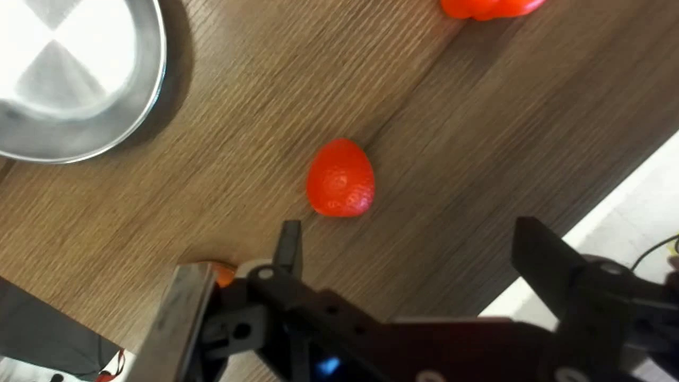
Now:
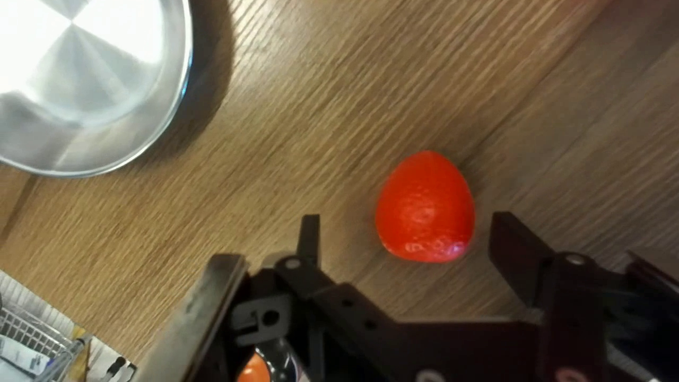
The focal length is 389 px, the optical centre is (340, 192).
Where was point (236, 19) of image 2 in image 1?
[196, 38]
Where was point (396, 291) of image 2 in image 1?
[323, 246]
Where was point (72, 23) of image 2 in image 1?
[53, 37]
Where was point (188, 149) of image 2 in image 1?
[154, 140]
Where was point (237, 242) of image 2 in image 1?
[195, 216]
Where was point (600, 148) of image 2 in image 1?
[454, 135]
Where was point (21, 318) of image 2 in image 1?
out of view
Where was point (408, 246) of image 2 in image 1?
[329, 203]
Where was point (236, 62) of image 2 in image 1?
[195, 72]
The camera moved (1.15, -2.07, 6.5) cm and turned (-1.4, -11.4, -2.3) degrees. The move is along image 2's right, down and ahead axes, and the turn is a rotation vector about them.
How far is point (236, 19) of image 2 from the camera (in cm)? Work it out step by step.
In image 1: (196, 38)
Lens distortion: small
With the camera's turn undone = (196, 38) rotated by (1.4, 11.4, 2.3) degrees = (284, 31)
Shift in x = 284 - 236 = 48 px
Pixels from centre = 284 - 340 = -56 px
Depth = (focal length × move right - pixels from centre × move ahead) / shift = (389 × 1.15 - (-56) × 6.5) / 48 = (447.35 - (-364)) / 48 = 811.35 / 48 = 16.9 cm
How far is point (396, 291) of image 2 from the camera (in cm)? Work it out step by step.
In image 1: (323, 246)
Lens distortion: small
With the camera's turn undone = (323, 246) rotated by (1.4, 11.4, 2.3) degrees = (399, 238)
Shift in y = 238 - 291 = -53 px
Pixels from centre = 238 - 192 = 46 px
Depth = (focal length × move down - pixels from centre × move ahead) / shift = (389 × (-2.07) - 46 × 6.5) / (-53) = (-805.23 - 299) / (-53) = -1104.23 / (-53) = 20.8 cm
